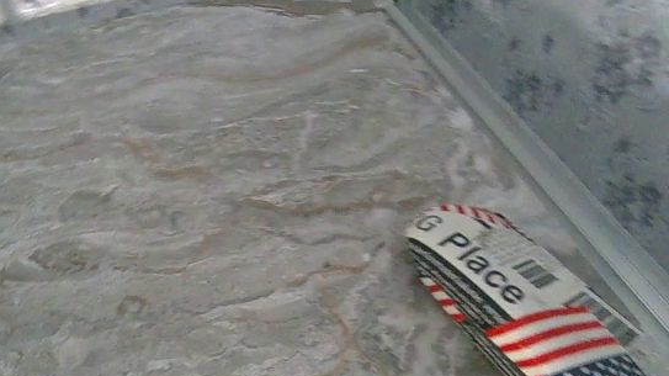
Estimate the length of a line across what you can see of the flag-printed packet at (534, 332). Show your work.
Real size ~ 5.4 cm
Opposite edges: (502, 370), (581, 280)
Size in the image = sqrt((581 - 502)**2 + (370 - 280)**2) = 120 px
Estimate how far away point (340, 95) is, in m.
0.326
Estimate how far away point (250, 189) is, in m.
0.284
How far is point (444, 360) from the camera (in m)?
0.223
